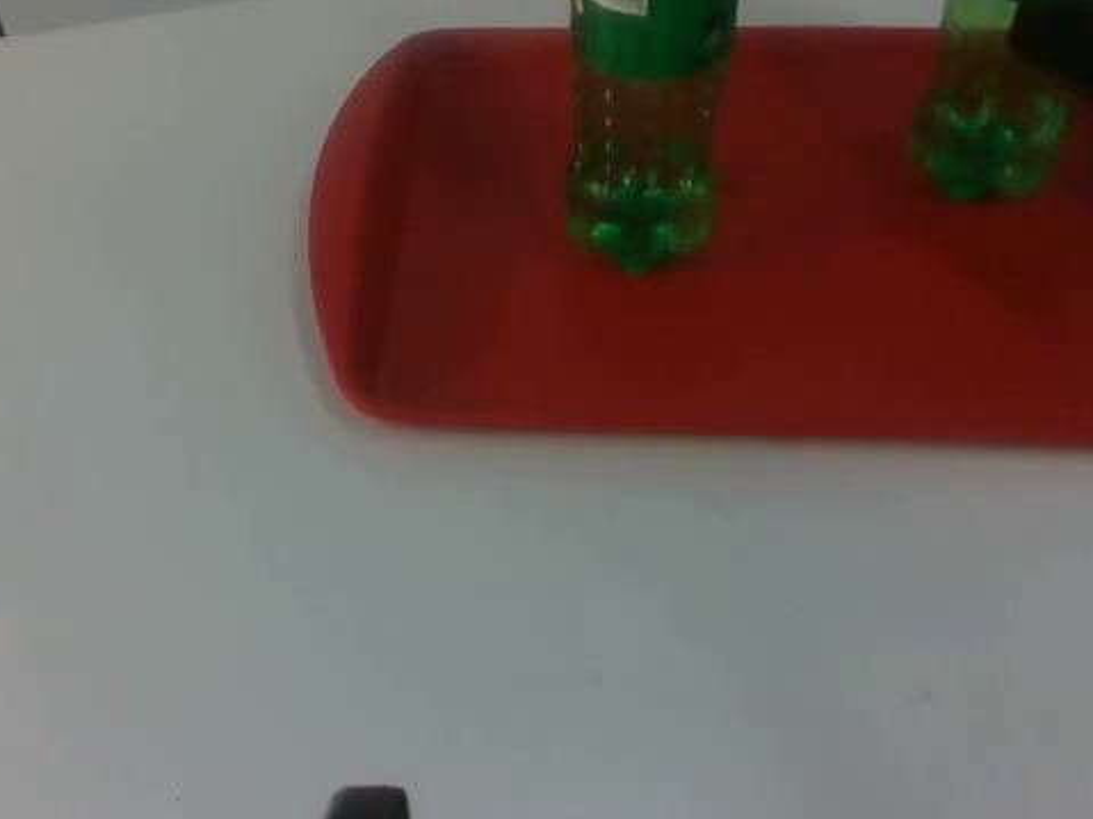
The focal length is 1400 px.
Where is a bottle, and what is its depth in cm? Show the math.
Pixel: (653, 17)
Edge pixels: (575, 96), (719, 98)
Size in the image = sqrt((719 - 575)**2 + (98 - 96)**2) = 144 px
Actual size ~ 5.4 cm
Depth = focal length * actual size / size in the image = 1400 * 5.4 / 144 = 52.5 cm
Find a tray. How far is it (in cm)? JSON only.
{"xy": [852, 306], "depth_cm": 55.7}
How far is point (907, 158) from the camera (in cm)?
61.5
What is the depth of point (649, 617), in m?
0.472
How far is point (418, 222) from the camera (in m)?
0.602
